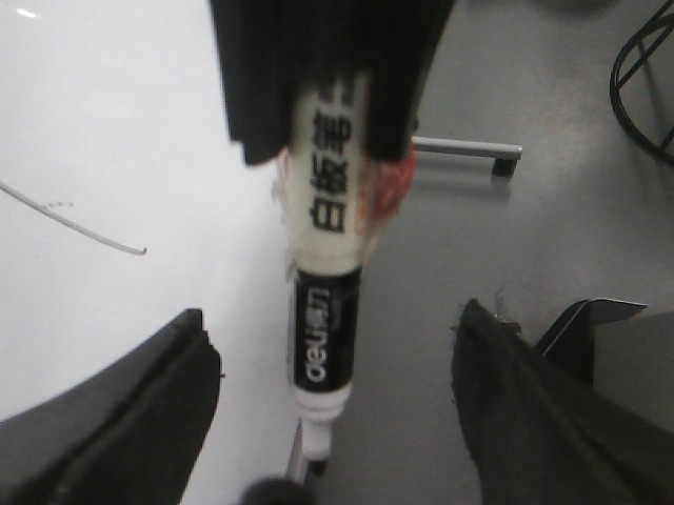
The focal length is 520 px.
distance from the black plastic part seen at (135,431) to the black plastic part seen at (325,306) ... 39 millimetres
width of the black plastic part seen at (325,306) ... 13 millimetres
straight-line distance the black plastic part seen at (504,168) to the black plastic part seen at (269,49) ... 1305 millimetres
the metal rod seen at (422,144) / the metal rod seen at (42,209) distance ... 1172 millimetres
